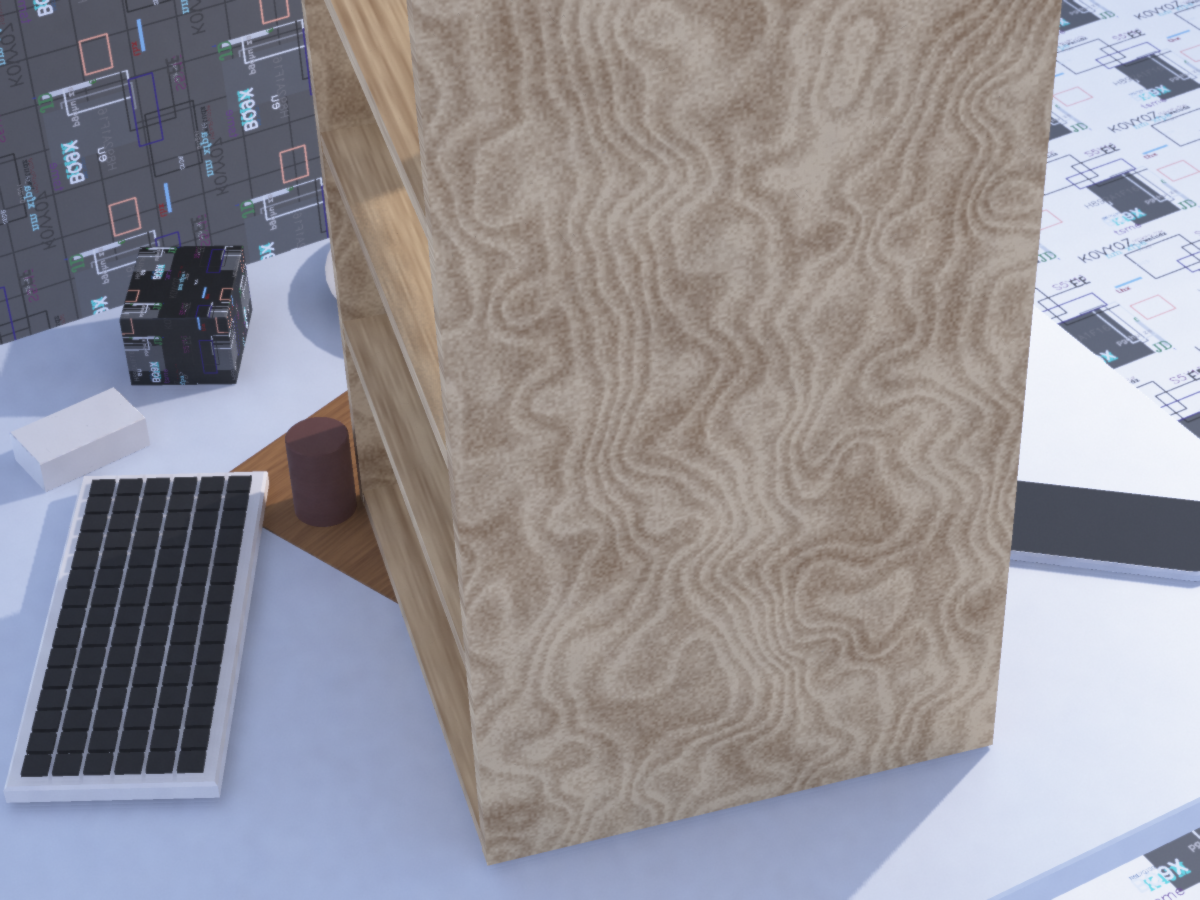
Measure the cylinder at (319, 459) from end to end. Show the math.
Real span ≈ 7.5 cm
Edges: (314, 417), (327, 526)
Span in the image = √((327 - 314)² + (526 - 417)²) = 110 px
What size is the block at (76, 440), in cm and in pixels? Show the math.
Real span ≈ 9.0 cm
Edges: (21, 465), (139, 412)
Span in the image = √((139 - 21)² + (465 - 412)²) = 129 px
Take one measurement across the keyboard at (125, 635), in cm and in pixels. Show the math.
Real span ≈ 13.4 cm
Edges: (46, 623), (241, 653)
Span in the image = √((241 - 46)² + (653 - 623)²) = 197 px
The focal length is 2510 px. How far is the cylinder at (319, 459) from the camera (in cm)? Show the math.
Distance from the camera = focal length · real span / span in the image = 2510 · 7.5 / 110 = 171.1 cm
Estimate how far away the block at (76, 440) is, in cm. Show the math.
Distance from the camera = focal length · real span / span in the image = 2510 · 9.0 / 129 = 175.1 cm
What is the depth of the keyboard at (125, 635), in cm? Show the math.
Distance from the camera = focal length · real span / span in the image = 2510 · 13.4 / 197 = 170.7 cm
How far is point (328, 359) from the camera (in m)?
1.879
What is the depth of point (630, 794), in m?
1.476
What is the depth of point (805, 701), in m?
1.471
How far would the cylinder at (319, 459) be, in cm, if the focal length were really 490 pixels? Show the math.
Distance from the camera = focal length · real span / span in the image = 490 · 7.5 / 110 = 33.4 cm
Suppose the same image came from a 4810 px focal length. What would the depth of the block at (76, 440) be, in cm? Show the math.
Distance from the camera = focal length · real span / span in the image = 4810 · 9.0 / 129 = 335.6 cm
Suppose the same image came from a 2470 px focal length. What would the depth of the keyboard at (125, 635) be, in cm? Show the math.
Distance from the camera = focal length · real span / span in the image = 2470 · 13.4 / 197 = 168.0 cm
